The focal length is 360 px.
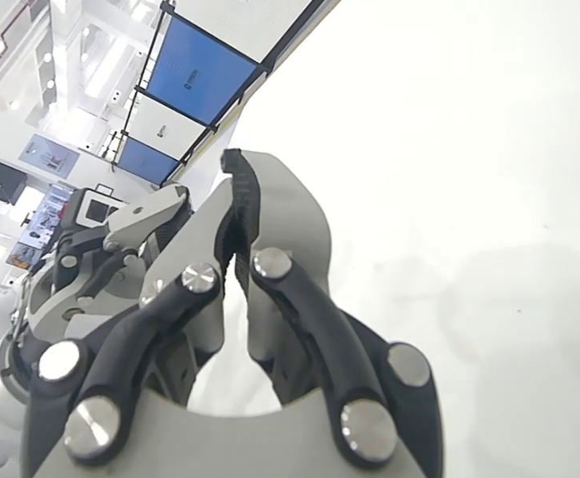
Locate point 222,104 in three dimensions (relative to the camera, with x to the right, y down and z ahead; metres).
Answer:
(-0.641, -1.273, 3.110)

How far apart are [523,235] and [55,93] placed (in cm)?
646.5

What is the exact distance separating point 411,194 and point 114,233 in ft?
0.579

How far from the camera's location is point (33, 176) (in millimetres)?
3336

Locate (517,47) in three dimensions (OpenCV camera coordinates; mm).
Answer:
(121, -104, 184)

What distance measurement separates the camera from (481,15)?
21.3cm

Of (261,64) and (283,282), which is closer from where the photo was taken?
(283,282)

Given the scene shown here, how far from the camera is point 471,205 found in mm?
181

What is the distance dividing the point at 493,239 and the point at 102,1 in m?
6.377

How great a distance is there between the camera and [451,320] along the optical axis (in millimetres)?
172

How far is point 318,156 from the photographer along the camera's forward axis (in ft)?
1.124

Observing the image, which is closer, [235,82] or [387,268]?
[387,268]

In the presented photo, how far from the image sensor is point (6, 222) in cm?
409.5

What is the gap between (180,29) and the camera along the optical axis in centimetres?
241.3

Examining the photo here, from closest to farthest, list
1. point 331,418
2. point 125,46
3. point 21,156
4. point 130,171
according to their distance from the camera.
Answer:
point 331,418
point 21,156
point 130,171
point 125,46

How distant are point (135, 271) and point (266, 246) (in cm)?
13.8

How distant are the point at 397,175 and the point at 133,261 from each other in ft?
0.570

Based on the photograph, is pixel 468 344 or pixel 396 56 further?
pixel 396 56

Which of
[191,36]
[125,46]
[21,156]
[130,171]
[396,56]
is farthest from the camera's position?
[125,46]

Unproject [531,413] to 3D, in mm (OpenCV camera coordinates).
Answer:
(79, 56, 138)

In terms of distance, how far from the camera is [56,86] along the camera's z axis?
15.845 feet

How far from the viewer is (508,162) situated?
170 millimetres

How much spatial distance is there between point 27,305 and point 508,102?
302 millimetres
